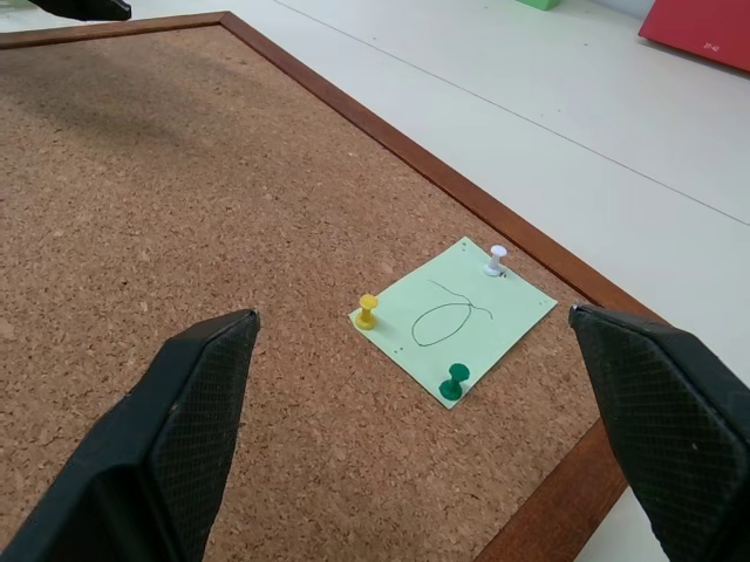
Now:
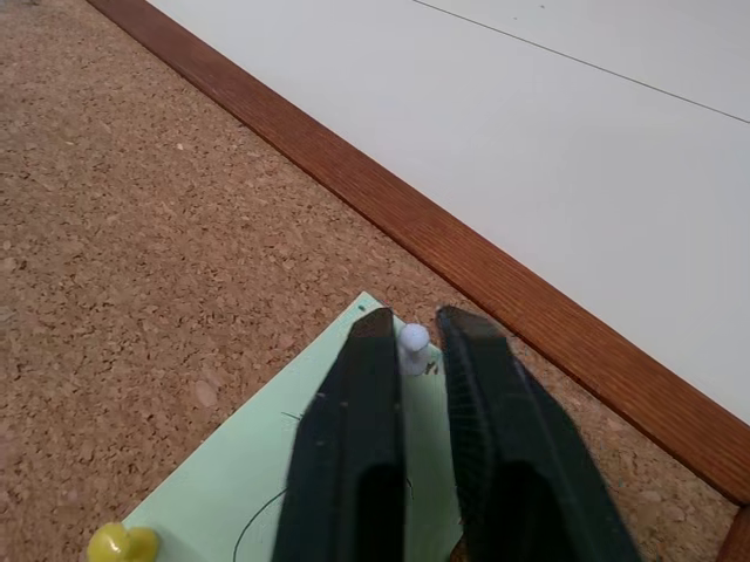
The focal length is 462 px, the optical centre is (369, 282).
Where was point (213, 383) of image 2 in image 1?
[390, 264]
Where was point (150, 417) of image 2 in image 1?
[360, 273]
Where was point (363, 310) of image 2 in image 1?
[465, 245]
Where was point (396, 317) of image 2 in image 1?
[483, 251]
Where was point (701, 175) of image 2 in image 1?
[653, 214]
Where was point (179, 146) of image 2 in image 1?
[350, 154]
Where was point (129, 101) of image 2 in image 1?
[314, 126]
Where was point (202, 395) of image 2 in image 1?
[385, 268]
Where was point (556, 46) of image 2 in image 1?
[568, 134]
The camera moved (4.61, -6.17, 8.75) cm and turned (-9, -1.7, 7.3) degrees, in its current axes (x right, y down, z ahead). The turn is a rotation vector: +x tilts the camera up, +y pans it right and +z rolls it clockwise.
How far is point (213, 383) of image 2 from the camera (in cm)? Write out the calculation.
Match in image 1: (390, 264)
Lens distortion: small
Without the rotation = (390, 264) rotated by (9, 1.7, -7.3) degrees = (397, 187)
Disparity in y = 187 - 383 = -196 px
Pixels from centre = 187 - 282 = -95 px
Depth = (focal length * move down - pixels from centre * move ahead) / disparity = (462 * (-6.17) - (-95) * 8.75) / (-196) = (-2850.54 - (-831.25)) / (-196) = -2019.29 / (-196) = 10.3 cm
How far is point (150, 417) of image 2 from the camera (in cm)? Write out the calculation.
Match in image 1: (360, 273)
Lens distortion: small
Without the rotation = (360, 273) rotated by (9, 1.7, -7.3) degrees = (368, 200)
Disparity in x = 368 - 150 = 218 px
Pixels from centre = 368 - 369 = -1 px
Depth = (focal length * move right - pixels from centre * move ahead) / disparity = (462 * 4.61 - (-1) * 8.75) / 218 = (2129.82 - (-8.75)) / 218 = 2138.57 / 218 = 9.8 cm
